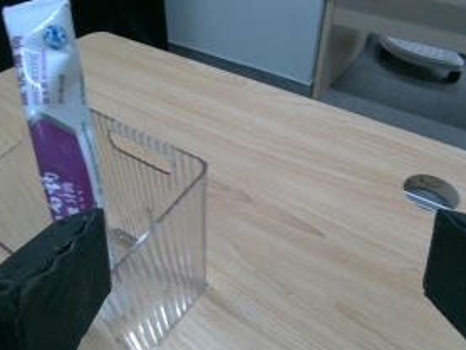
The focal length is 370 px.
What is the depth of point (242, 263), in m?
0.29
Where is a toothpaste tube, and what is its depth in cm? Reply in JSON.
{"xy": [37, 20], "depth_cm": 19.0}
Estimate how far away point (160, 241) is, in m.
0.18
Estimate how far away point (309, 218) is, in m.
0.32
